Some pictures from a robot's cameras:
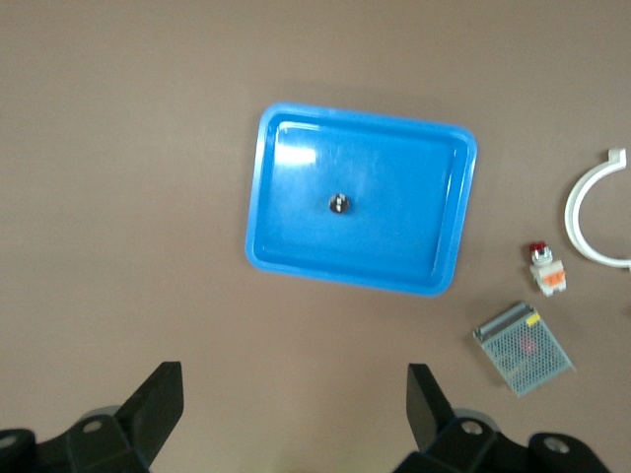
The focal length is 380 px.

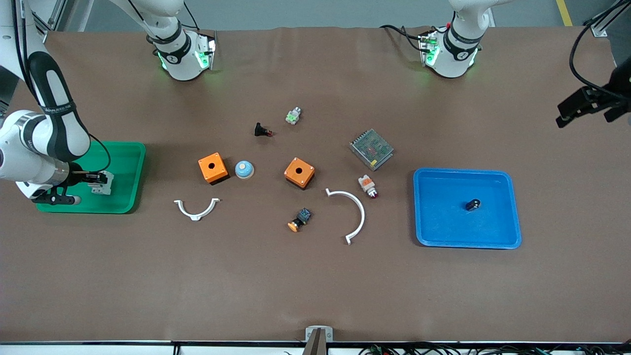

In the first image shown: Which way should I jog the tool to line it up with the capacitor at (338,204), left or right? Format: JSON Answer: {"value": "right"}
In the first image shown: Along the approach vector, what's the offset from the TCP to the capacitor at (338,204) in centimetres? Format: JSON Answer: {"value_cm": 42.0}
